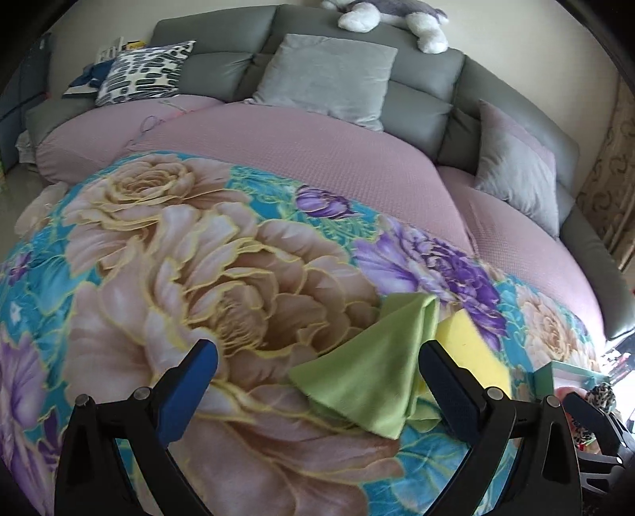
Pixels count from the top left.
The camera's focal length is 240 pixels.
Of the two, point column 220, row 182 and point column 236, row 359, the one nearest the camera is point column 236, row 359.
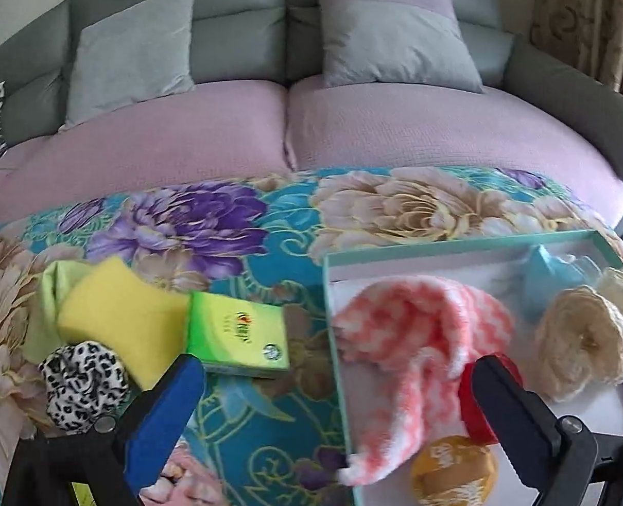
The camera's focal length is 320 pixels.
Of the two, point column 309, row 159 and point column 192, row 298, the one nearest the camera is point column 192, row 298.
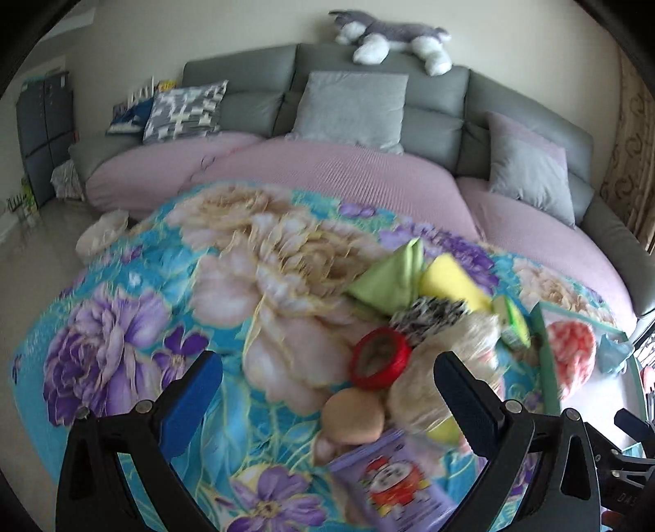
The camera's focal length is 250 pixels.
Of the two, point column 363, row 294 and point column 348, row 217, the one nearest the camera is point column 363, row 294.
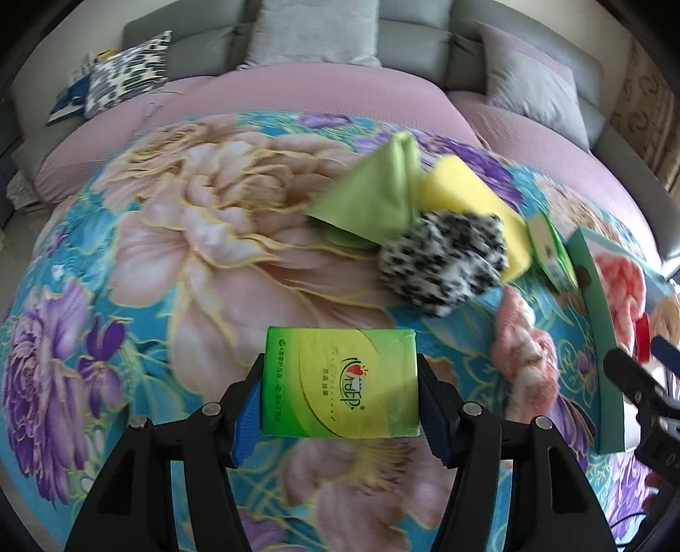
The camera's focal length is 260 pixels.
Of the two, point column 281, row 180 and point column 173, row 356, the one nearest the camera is point column 173, row 356.
